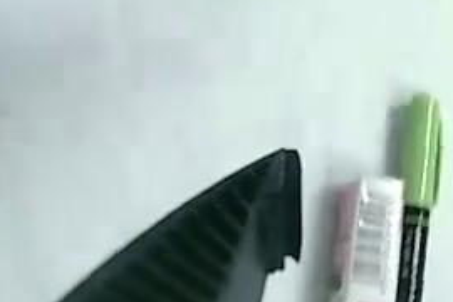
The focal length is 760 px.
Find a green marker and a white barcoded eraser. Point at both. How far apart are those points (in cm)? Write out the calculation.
Green marker: pixel (423, 133), depth ≈ 26.9 cm
White barcoded eraser: pixel (371, 207), depth ≈ 25.0 cm
Offset in the image plane ≈ 3.0 cm
Depth offset = 26.9 - 25.0 = 1.9 cm
Distance = √(offset in the image plane² + depth offset²) = √(3.0² + 1.9²) = 3.6 cm
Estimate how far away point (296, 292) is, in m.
0.246
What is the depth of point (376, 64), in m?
0.290
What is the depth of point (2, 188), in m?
0.229
